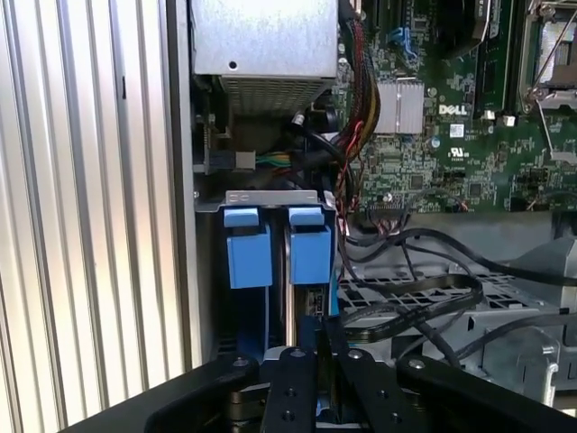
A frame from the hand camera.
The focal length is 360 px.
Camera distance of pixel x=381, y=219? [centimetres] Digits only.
31.9
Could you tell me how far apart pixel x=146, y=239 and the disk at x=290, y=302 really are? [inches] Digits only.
7.1
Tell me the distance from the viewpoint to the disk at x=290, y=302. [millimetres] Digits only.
189
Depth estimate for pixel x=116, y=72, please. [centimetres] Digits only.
29.3
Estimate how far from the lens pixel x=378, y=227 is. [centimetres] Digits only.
31.8
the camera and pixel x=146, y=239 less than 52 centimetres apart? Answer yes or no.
yes
